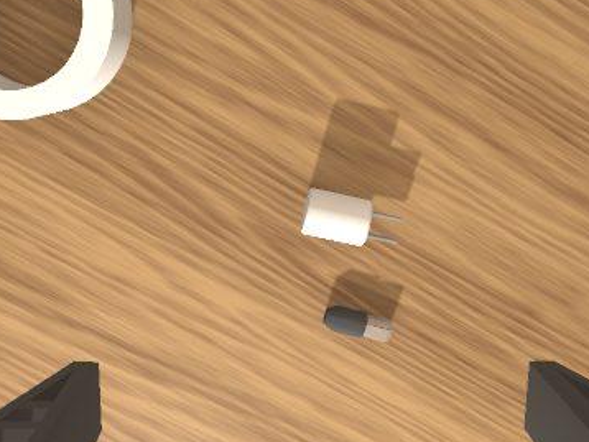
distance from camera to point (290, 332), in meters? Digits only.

0.436

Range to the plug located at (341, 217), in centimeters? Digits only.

39.5

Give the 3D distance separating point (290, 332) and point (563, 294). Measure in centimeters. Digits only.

16.1

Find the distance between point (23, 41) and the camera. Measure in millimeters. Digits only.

396

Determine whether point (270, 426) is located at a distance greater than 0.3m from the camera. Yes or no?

yes

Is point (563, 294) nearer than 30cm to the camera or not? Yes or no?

no

